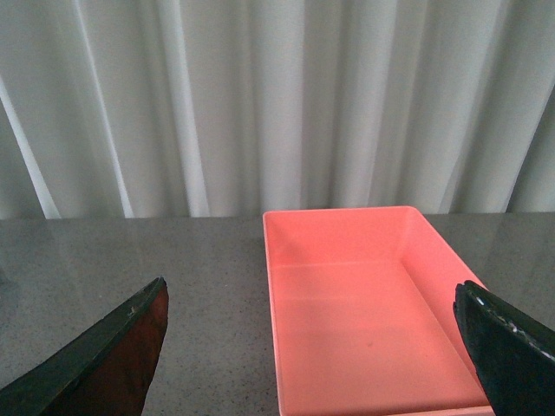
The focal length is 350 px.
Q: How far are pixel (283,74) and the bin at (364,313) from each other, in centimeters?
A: distance from pixel (283,74) to the bin at (364,313) is roughly 41 centimeters
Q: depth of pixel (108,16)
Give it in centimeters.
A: Pixel (108,16) has a depth from the camera of 55 centimeters.
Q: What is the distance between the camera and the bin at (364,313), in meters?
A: Seen from the camera, the bin at (364,313) lies at a depth of 0.49 meters.
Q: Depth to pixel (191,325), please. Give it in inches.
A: Pixel (191,325) lies at roughly 19 inches from the camera.
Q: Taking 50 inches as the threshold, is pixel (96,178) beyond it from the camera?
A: no
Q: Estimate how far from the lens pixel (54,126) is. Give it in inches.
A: In this image, the depth of pixel (54,126) is roughly 25 inches.
